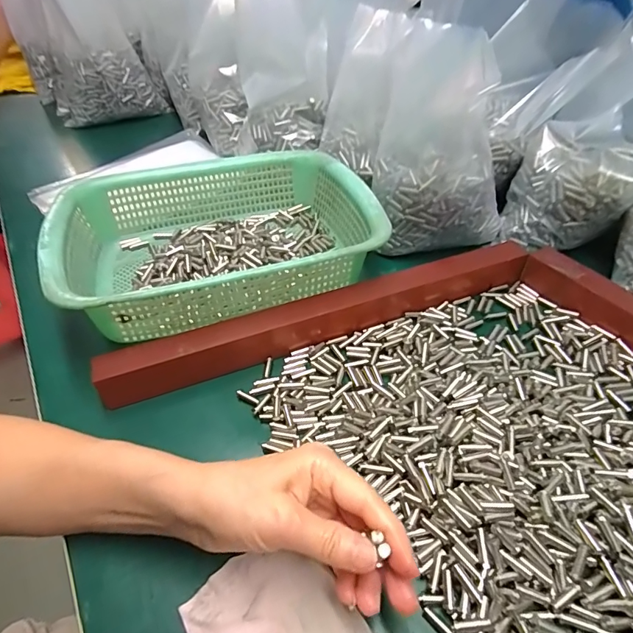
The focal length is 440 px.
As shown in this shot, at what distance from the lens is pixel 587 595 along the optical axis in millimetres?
242

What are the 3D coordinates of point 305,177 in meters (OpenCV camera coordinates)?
(-0.013, -0.167, 0.525)

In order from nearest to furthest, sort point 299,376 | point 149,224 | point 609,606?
point 609,606, point 299,376, point 149,224

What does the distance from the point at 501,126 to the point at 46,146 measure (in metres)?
0.73

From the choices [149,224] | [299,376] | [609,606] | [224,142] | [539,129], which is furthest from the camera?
[224,142]

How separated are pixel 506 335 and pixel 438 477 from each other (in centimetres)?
16.6

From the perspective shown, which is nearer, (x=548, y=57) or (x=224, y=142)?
(x=548, y=57)

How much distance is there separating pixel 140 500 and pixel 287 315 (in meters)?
0.18

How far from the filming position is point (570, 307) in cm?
40.6

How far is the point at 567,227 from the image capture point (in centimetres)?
44.2

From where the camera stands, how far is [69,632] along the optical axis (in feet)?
1.26

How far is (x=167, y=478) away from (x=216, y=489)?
0.03 metres

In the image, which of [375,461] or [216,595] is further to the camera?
[375,461]

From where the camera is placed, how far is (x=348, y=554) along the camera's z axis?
0.699 ft

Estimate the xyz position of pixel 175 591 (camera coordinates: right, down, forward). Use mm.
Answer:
(-83, 161, 256)

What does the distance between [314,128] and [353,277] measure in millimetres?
260

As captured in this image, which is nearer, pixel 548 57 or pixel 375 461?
pixel 375 461

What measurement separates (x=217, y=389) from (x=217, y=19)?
1.791ft

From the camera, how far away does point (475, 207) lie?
1.428 ft

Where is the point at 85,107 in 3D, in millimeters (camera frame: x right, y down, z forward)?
(-395, -357, 748)

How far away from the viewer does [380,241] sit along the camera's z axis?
1.232 feet

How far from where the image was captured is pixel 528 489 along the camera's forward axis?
28.0 cm

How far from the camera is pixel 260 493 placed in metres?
0.22
